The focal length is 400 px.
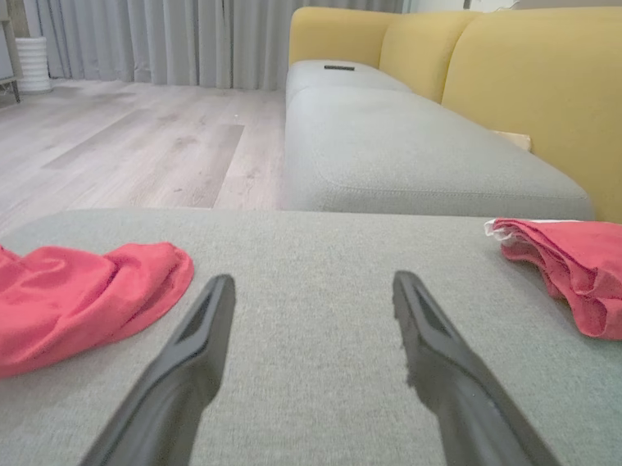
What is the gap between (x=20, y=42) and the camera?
2.719m

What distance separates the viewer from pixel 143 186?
4.938 ft

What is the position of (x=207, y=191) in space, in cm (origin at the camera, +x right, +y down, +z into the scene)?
(-38.5, -15.6, 150.5)

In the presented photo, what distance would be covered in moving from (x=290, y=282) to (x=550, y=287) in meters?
0.224

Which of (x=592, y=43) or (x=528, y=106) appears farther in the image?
(x=528, y=106)

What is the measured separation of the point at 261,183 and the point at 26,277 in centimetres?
136.1

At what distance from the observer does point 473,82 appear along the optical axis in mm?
1410

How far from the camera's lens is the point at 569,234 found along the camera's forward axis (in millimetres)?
340

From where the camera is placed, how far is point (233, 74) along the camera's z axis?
12.208ft

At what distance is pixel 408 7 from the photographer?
10.769ft

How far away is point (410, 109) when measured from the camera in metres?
1.201

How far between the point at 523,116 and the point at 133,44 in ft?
11.603

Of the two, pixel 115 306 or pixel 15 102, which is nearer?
pixel 115 306

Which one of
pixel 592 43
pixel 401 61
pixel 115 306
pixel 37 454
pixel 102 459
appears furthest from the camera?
pixel 401 61

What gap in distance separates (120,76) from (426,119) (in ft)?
11.451

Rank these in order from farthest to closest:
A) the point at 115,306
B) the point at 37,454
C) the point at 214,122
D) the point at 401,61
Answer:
the point at 214,122, the point at 401,61, the point at 115,306, the point at 37,454

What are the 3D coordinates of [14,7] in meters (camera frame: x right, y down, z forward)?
(-2.091, -1.593, 2.790)

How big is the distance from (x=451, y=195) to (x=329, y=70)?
1.542 metres

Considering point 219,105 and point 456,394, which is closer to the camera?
point 456,394

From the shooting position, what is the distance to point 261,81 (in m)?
3.772

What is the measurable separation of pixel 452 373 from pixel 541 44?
1242 millimetres

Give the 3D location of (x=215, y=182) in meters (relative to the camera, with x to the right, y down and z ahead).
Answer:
(-0.380, -0.202, 1.602)

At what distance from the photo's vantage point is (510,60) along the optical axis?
117.8 centimetres
